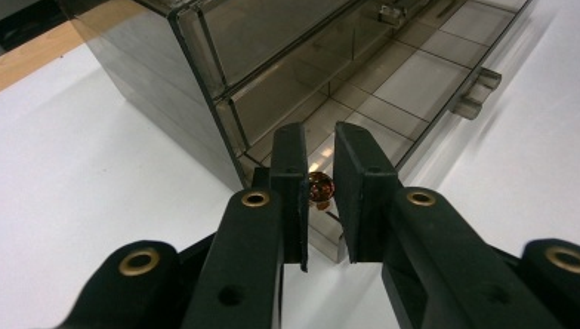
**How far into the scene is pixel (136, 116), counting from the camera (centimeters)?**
21.1 cm

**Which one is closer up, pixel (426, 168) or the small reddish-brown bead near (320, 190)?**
the small reddish-brown bead near (320, 190)

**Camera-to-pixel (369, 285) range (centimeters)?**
13.4 cm

